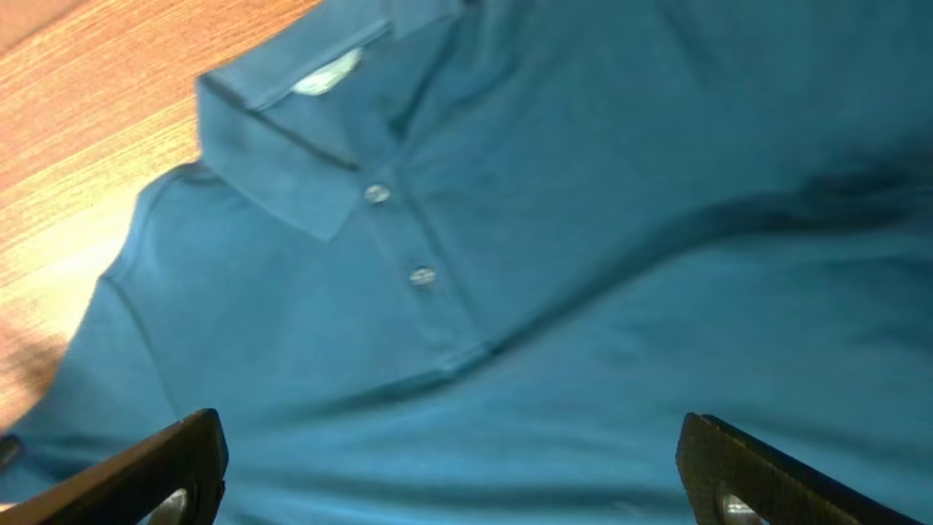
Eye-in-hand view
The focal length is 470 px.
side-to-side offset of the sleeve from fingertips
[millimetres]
left: 277

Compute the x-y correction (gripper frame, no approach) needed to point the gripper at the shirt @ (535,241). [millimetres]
right: 43, down: 37

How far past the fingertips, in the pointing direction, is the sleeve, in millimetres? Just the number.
208

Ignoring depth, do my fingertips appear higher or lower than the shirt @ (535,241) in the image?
lower

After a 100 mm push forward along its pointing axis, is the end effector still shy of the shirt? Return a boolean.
true

